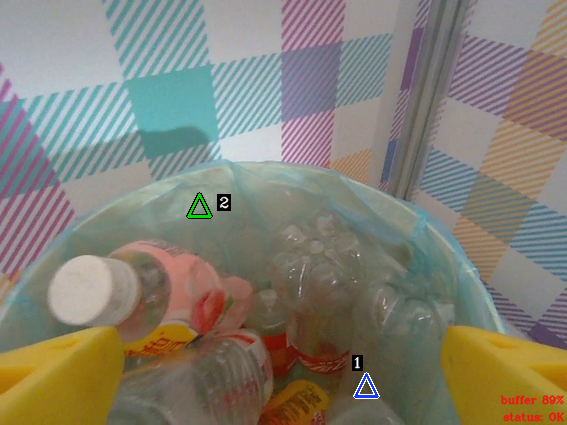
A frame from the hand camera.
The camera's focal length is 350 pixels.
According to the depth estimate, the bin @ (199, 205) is 29cm from the camera.
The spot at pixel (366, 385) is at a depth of 22cm.
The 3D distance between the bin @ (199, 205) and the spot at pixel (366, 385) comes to 18cm.
